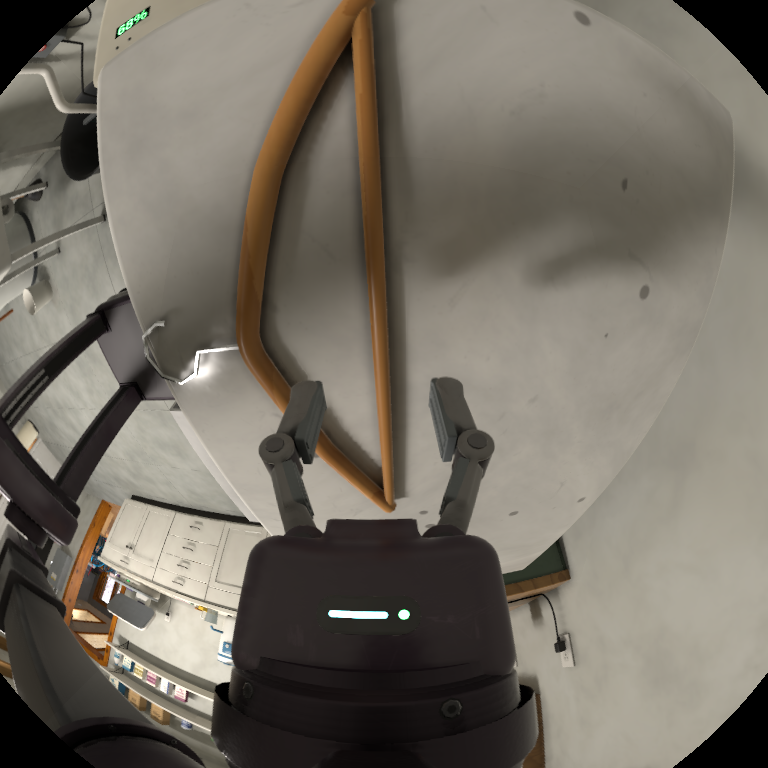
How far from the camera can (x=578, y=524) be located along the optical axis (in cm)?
59.2

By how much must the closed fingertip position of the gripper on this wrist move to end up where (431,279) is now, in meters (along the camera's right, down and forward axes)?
(0.030, -0.067, 0.034)

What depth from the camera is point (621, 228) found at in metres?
0.123

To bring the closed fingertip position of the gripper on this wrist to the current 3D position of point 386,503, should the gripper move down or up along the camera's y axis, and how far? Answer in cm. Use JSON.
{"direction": "down", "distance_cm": 11.1}

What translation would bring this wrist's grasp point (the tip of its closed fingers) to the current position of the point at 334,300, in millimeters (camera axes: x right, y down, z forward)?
(-26, -57, 42)

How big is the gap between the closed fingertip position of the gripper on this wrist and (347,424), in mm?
109

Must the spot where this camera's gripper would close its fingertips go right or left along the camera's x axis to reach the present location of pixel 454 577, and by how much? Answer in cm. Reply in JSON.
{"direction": "right", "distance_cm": 1.7}

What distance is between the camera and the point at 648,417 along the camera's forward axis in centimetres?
23.1

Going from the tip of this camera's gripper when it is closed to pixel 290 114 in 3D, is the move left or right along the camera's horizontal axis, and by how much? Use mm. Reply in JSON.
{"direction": "left", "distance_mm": 39}

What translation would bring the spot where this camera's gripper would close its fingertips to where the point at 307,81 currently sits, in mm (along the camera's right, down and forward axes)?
(-31, -144, -45)

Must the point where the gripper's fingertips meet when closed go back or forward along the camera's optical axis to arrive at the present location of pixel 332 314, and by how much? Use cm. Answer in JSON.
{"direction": "forward", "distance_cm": 4.7}

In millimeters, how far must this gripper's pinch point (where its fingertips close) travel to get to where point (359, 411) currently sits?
97

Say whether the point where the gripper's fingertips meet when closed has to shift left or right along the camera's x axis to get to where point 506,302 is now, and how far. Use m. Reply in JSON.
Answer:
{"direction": "right", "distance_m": 0.078}

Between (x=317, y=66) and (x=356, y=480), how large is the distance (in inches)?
11.34

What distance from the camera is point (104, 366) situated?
1177 millimetres

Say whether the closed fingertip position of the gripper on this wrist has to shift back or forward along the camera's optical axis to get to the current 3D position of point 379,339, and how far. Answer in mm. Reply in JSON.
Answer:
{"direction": "forward", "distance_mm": 43}

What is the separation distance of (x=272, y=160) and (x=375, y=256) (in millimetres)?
72

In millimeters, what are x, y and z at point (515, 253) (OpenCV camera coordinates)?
(75, -74, 142)

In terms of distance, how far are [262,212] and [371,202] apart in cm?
5.4

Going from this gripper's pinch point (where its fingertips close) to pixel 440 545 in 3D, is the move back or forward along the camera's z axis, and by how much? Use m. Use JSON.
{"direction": "back", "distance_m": 0.067}
